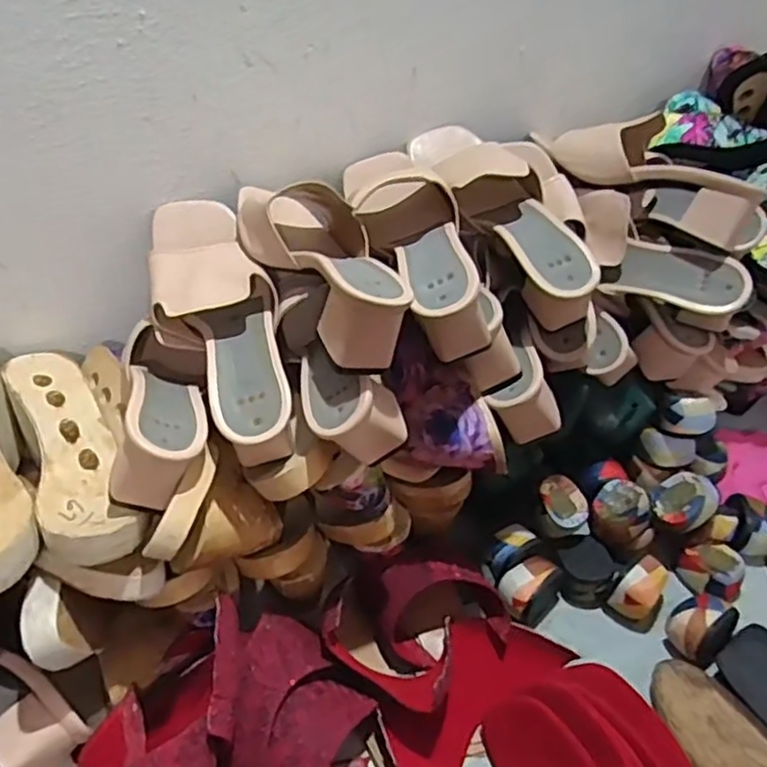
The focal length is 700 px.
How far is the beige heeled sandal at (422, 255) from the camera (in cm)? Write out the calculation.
Opposite edges: (378, 155), (479, 351)
Actual span ~ 18.8 cm
Apparent span = sqrt((479 - 378)**2 + (351 - 155)**2) = 220 px
Distance = focal length * actual span / apparent span = 700 * 18.8 / 220 = 59.8 cm
